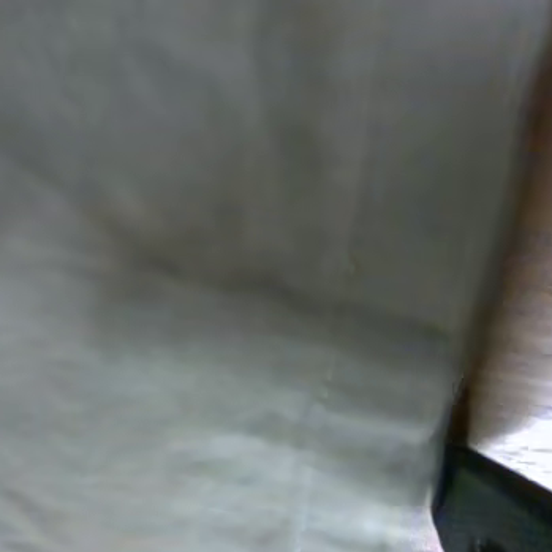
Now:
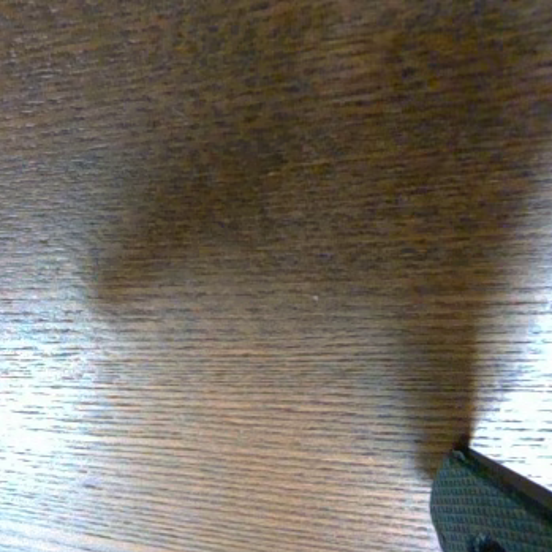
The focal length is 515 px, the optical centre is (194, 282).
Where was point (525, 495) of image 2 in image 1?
on the gripper
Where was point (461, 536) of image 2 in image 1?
on the gripper
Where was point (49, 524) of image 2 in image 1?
out of view
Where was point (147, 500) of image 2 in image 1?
out of view
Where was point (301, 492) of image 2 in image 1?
out of view
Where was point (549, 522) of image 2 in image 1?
on the gripper
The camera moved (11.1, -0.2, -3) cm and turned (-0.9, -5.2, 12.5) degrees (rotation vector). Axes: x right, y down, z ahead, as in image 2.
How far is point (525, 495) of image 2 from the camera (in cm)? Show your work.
Match in image 1: it moves with the camera, so can't triangulate
Depth by eye ≈ 7.2 cm
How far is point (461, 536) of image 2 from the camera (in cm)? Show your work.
Match in image 1: it moves with the camera, so can't triangulate
Depth by eye ≈ 8.6 cm
